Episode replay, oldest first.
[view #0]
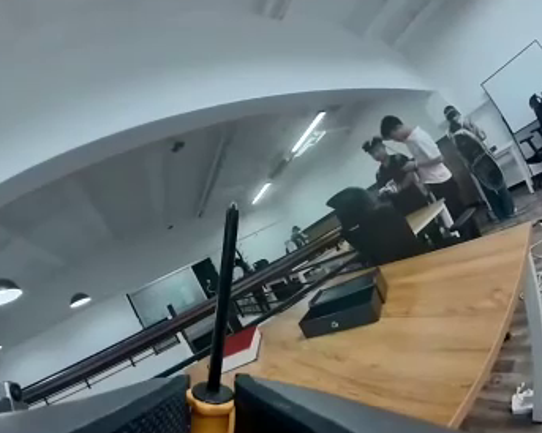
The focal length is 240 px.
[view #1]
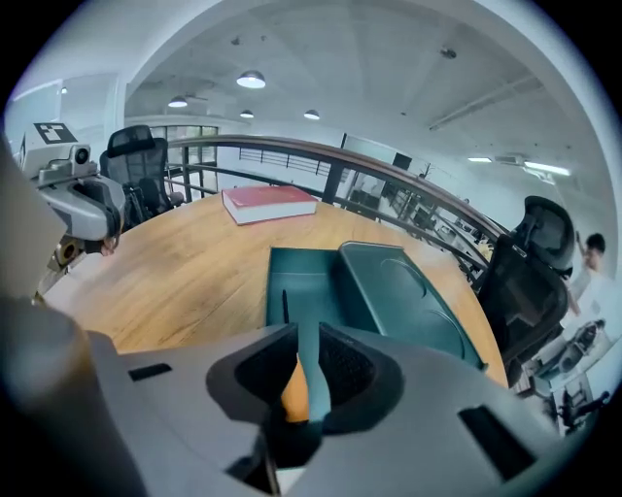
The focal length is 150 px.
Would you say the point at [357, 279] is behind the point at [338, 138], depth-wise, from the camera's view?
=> nope
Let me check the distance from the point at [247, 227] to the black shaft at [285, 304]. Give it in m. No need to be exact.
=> roughly 0.2 metres
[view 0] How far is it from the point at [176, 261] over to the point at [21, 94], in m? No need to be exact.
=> roughly 5.0 metres
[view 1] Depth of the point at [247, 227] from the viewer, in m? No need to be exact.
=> roughly 0.3 metres
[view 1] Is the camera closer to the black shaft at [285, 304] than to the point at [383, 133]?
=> yep
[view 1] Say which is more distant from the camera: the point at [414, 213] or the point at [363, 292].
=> the point at [414, 213]
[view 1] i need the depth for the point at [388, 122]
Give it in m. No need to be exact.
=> roughly 3.2 metres
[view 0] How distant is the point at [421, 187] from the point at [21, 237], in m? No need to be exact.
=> roughly 5.6 metres
